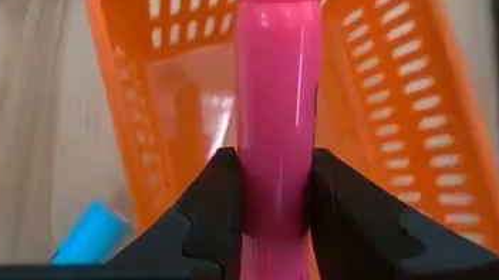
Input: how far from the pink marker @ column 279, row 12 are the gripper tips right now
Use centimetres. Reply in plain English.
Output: The gap from the gripper tips to the pink marker @ column 279, row 12 is around 4.1 cm.
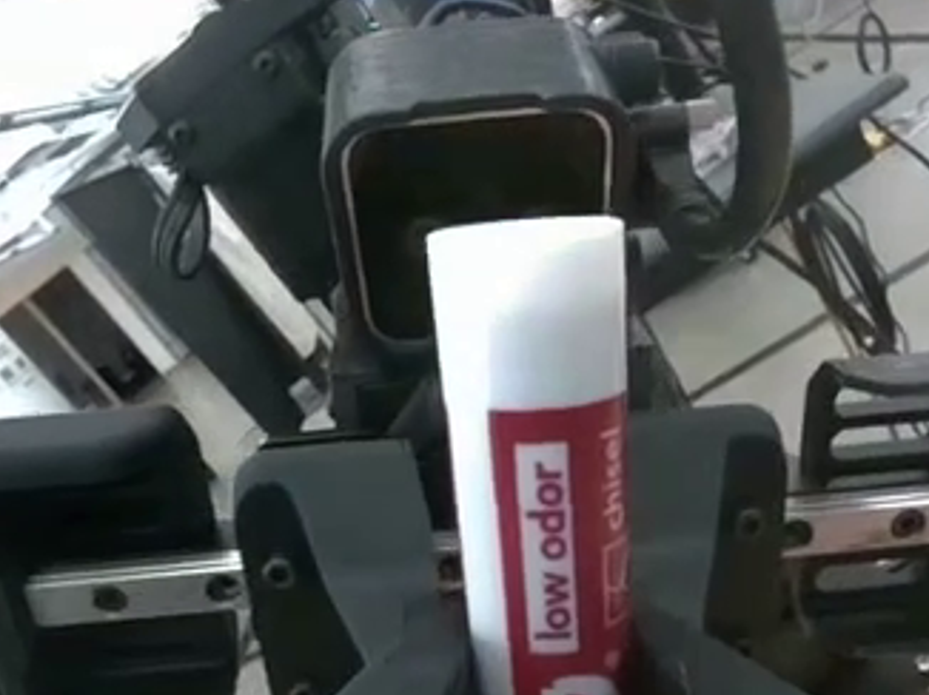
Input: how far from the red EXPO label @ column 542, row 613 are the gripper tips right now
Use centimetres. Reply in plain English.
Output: The gap from the gripper tips to the red EXPO label @ column 542, row 613 is around 2.4 cm.
